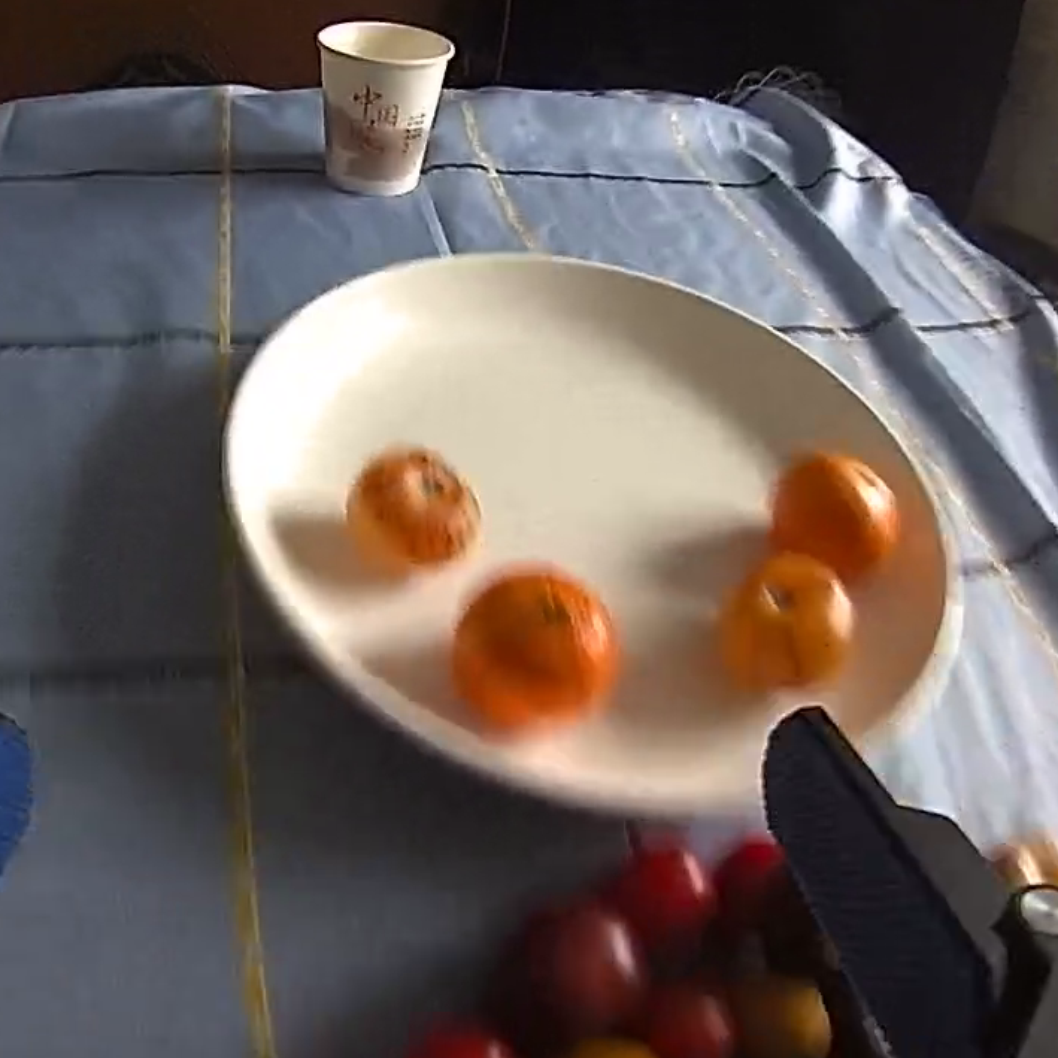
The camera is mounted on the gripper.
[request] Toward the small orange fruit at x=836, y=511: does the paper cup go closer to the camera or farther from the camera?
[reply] Closer
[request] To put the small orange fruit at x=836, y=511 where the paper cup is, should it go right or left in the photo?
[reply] Left
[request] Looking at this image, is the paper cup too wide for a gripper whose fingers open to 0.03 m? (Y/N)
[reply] Y
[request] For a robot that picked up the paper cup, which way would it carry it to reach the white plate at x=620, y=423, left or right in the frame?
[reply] Right
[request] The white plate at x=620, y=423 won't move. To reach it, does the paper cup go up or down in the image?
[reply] Down
